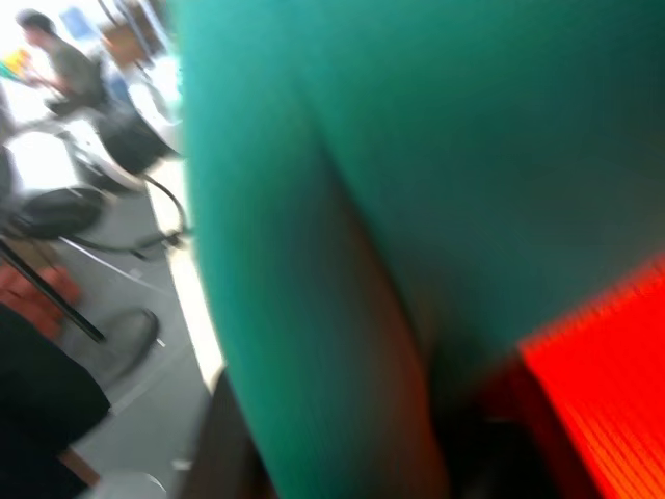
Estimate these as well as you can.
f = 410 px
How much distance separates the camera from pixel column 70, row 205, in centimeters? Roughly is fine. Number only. 29
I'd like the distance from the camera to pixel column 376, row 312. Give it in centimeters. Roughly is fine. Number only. 5
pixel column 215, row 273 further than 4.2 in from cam no
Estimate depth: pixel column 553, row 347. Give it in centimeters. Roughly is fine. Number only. 17
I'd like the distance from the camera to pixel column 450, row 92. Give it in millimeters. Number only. 50
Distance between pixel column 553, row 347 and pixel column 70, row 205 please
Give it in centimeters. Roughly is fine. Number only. 32
